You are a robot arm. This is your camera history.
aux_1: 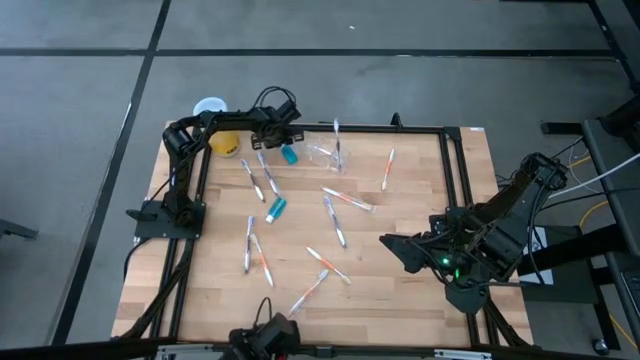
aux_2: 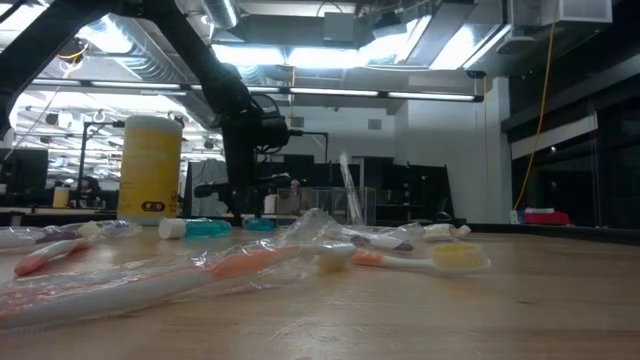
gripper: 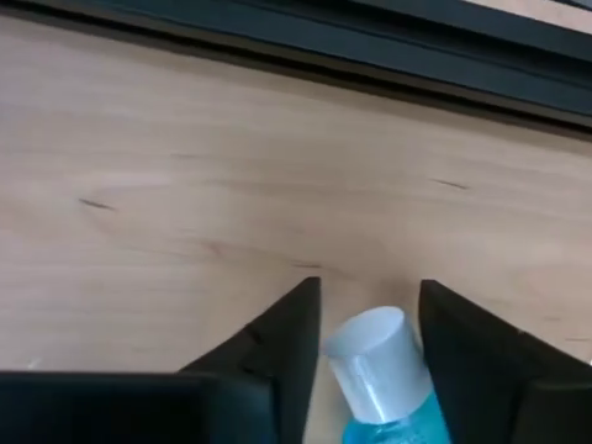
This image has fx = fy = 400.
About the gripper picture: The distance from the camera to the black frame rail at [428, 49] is 9.3 centimetres.
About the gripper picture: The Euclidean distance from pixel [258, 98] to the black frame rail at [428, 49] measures 4.3 centimetres.
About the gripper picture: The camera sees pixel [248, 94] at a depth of 9.8 centimetres.
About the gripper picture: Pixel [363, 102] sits 10.0 centimetres from the camera.
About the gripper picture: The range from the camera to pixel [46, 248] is 9.8 centimetres.
